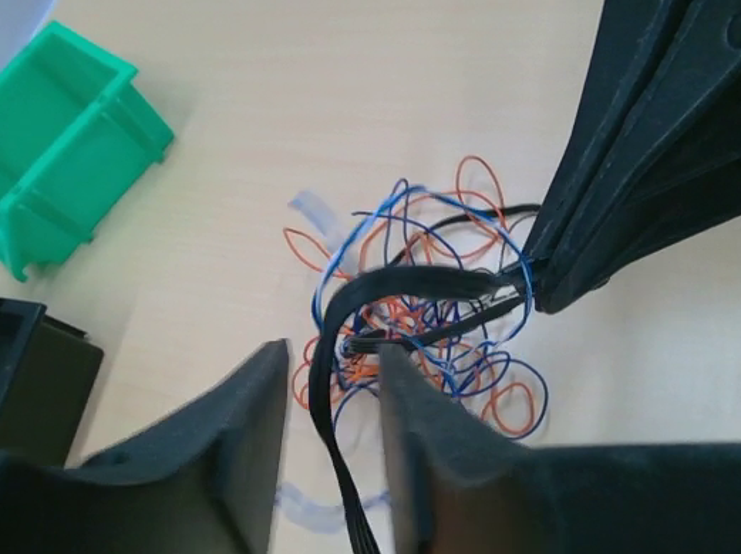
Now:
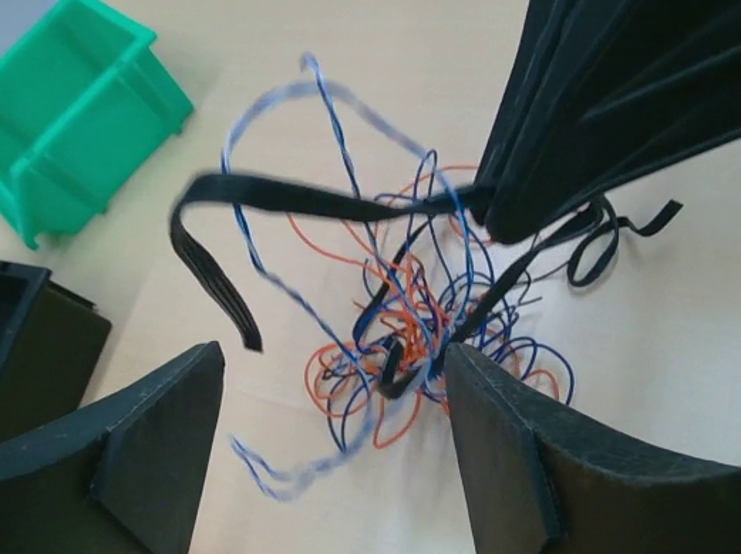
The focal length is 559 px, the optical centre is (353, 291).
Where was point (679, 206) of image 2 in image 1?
hidden
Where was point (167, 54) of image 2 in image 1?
[146, 84]
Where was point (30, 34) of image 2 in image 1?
[10, 70]
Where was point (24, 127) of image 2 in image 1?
[6, 159]
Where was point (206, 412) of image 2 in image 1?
on the gripper
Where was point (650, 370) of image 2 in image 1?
[616, 378]
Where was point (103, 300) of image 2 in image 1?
[93, 328]
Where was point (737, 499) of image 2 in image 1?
on the gripper
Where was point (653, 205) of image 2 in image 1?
hidden
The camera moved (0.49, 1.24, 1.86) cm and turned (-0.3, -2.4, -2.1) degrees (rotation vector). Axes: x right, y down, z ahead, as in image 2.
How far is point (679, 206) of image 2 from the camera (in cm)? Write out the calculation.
Same point in image 1: hidden, so can't triangulate
Estimated depth ≈ 31.0 cm
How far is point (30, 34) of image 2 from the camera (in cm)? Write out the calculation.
Same point in image 1: (10, 70)
Lens distortion: small
Corrected for the turn = (10, 70) rotated by (0.3, 2.4, 2.1) degrees = (49, 60)
Disparity in y = 60 − 34 = 26 px
Pixels from centre = 60 − 291 = -231 px
Depth = (focal length × move down − pixels from centre × move ahead) / disparity = (559 × 1.24 − (-231) × 1.86) / 26 = (693.16 − (-429.66)) / 26 = 1122.82 / 26 = 43.2 cm
